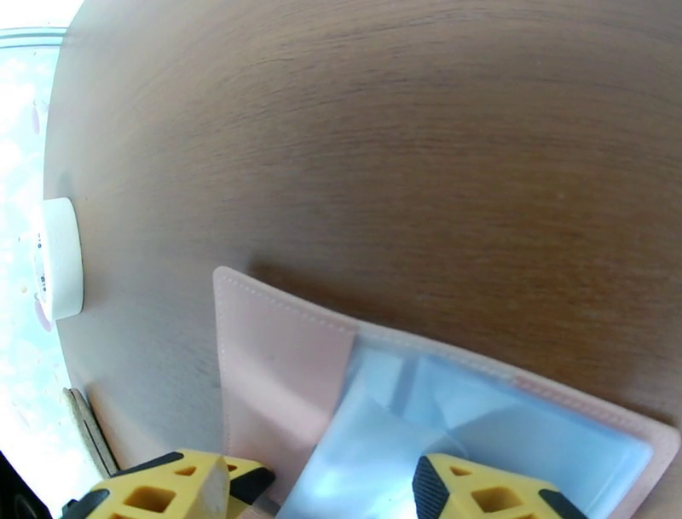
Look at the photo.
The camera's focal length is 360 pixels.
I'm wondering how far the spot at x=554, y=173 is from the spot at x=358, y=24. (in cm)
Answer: 6.8
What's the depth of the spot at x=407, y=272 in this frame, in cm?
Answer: 9.2
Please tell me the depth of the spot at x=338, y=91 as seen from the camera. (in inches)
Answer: 3.6
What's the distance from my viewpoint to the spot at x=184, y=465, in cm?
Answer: 7.5
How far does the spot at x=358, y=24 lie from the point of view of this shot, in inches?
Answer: 3.3
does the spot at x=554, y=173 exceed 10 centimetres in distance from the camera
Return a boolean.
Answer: False
